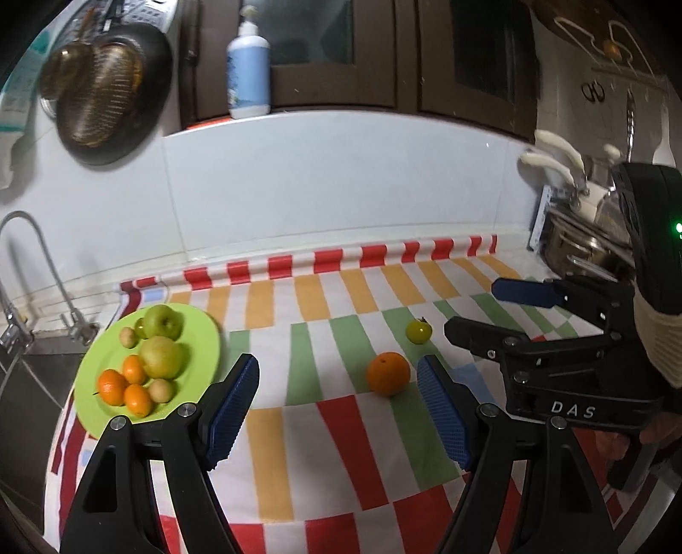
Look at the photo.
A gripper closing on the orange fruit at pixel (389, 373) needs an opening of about 0.042 meters.
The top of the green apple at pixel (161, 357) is 0.050 meters above the counter.
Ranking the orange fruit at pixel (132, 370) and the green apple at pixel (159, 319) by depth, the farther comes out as the green apple.
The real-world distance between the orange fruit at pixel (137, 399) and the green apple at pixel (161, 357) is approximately 0.053 meters.
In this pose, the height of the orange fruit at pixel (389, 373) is 0.033 meters.
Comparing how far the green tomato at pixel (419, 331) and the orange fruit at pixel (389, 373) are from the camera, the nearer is the orange fruit.
